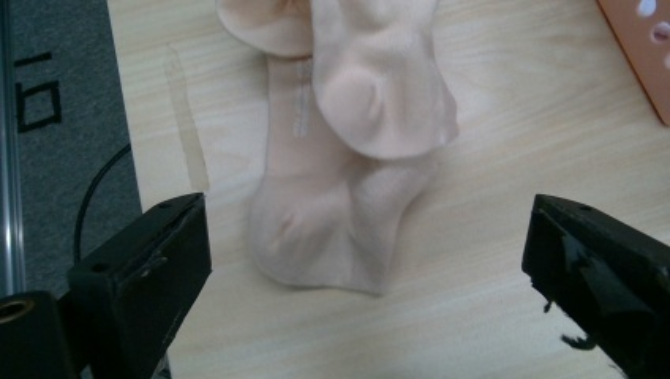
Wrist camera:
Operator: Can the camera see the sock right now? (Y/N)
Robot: Y
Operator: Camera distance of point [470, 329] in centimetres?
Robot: ~16.2 cm
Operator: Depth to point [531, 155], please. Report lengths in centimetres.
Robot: ~17.8 cm
